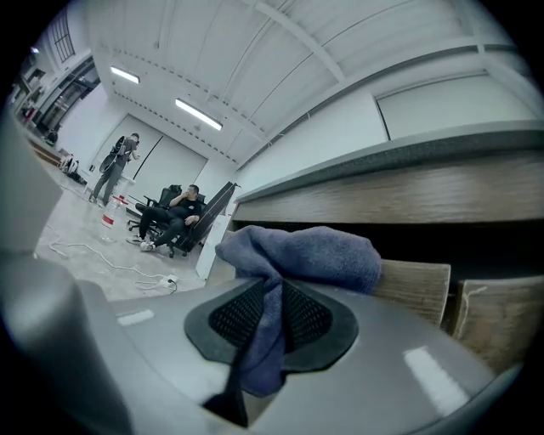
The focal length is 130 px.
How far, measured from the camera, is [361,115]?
83.8cm

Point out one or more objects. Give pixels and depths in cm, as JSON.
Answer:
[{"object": "cloth", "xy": [315, 256], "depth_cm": 8.4}]

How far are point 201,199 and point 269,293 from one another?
236.8 cm

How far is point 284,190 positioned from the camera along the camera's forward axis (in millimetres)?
188

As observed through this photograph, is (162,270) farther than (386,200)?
Yes

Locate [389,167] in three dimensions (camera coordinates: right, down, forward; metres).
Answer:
(0.091, -0.039, 0.079)

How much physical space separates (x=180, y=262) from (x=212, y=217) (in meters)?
1.048

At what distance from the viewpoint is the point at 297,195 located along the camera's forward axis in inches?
6.24

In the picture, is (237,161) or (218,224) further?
(237,161)

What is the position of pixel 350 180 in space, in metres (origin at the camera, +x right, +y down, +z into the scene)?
(0.068, -0.033, 0.106)

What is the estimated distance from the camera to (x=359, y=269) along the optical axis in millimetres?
70

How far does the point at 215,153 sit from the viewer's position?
3341 mm

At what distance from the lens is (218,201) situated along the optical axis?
7.665 ft

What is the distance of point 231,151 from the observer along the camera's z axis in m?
3.230

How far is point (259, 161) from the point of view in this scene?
2.496 meters

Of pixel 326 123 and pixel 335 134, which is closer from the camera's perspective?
pixel 335 134

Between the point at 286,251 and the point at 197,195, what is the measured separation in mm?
2340

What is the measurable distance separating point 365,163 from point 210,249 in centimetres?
159.7
